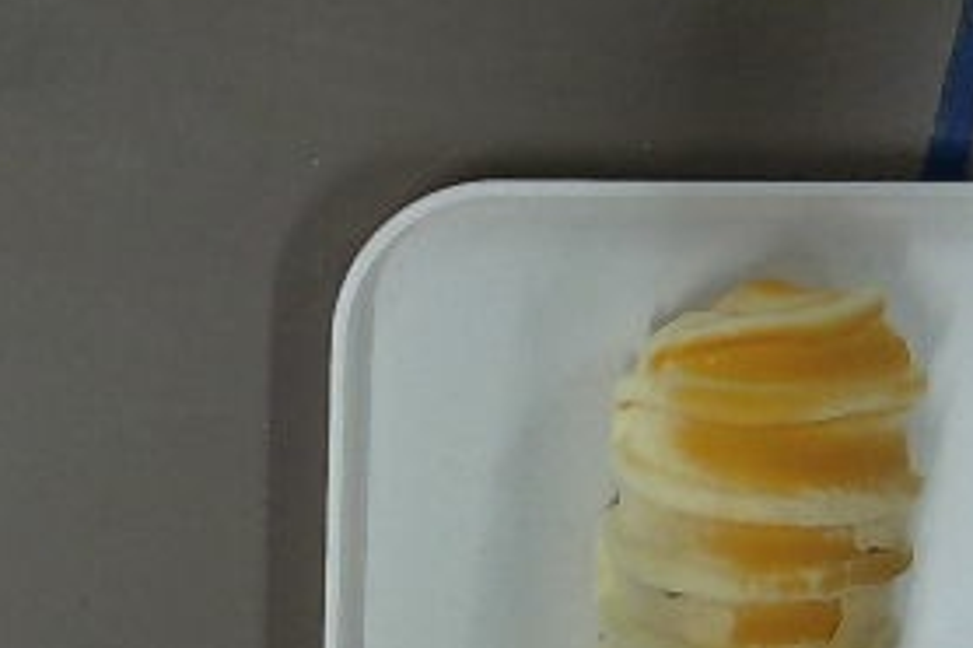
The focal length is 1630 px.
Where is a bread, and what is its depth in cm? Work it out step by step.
Position in the image: (757, 600)
Edge pixels: (600, 589), (896, 618)
Span in pixels = √((896 − 600)² + (618 − 589)²) = 297 px
Physical span ≈ 6.2 cm
Distance = focal length × physical span / span in pixels = 1630 × 6.2 / 297 = 34.0 cm
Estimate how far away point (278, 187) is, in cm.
35.0
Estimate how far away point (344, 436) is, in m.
0.356
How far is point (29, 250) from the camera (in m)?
0.350
